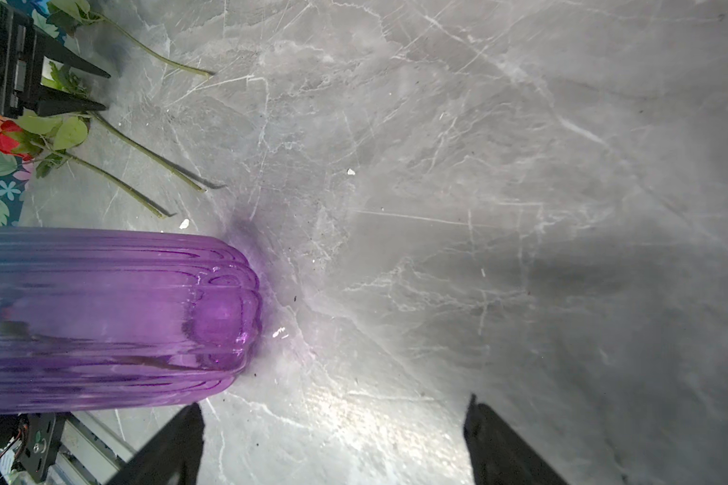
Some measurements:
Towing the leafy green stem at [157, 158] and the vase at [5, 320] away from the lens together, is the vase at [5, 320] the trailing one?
Yes.
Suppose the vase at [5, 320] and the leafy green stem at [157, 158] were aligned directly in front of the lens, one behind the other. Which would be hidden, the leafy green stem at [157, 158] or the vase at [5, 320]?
The leafy green stem.
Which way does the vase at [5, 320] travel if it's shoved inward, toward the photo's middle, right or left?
Right.
